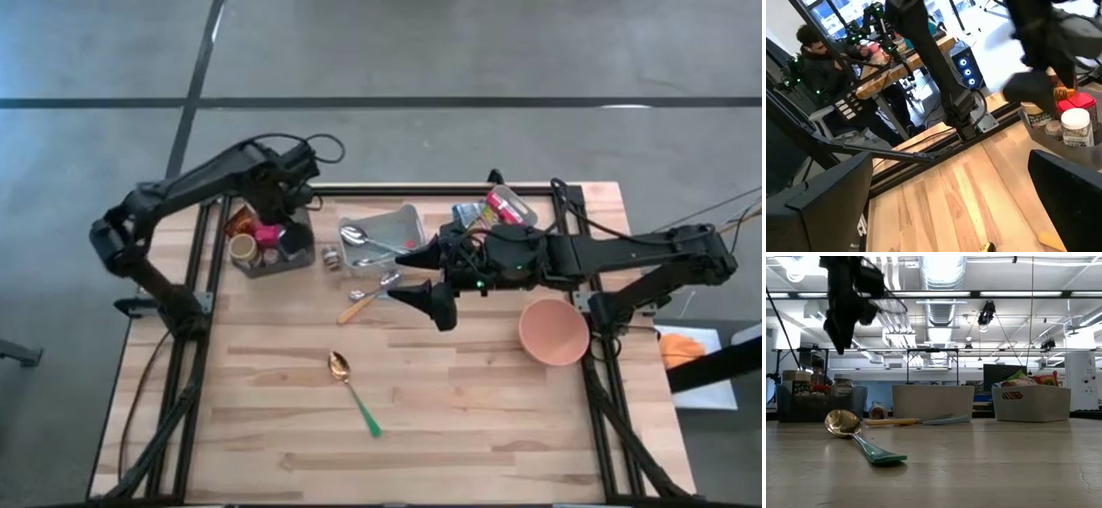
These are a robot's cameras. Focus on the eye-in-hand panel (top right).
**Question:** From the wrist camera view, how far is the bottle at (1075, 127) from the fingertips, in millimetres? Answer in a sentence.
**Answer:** Measured at the fingertips, my distance to the bottle at (1075, 127) is 387mm.

